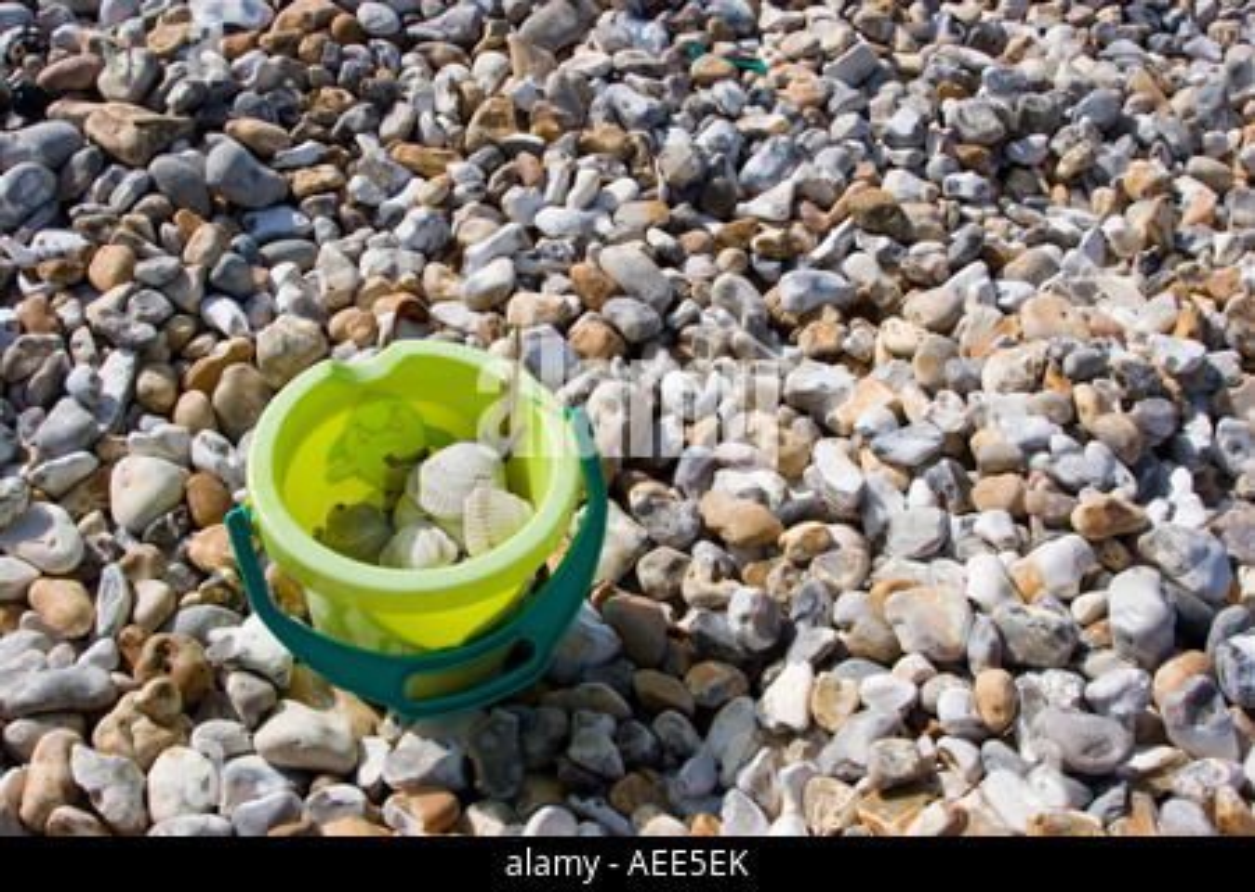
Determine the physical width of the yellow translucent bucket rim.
0.163 metres
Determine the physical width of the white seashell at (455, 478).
0.047 metres
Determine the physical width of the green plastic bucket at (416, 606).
0.199 metres
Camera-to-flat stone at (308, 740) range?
0.961 metres
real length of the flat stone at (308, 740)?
0.052 metres
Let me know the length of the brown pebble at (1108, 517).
0.041 metres
